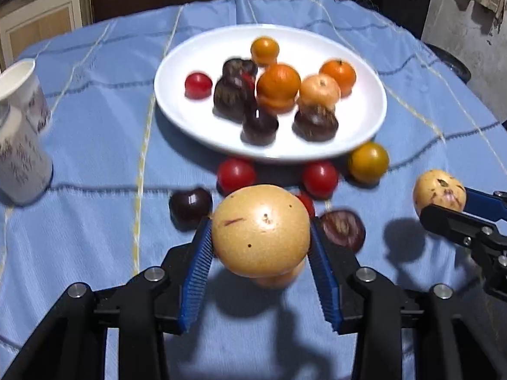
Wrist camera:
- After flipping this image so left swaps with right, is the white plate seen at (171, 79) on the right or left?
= right
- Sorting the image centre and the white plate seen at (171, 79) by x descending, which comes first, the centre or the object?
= the centre
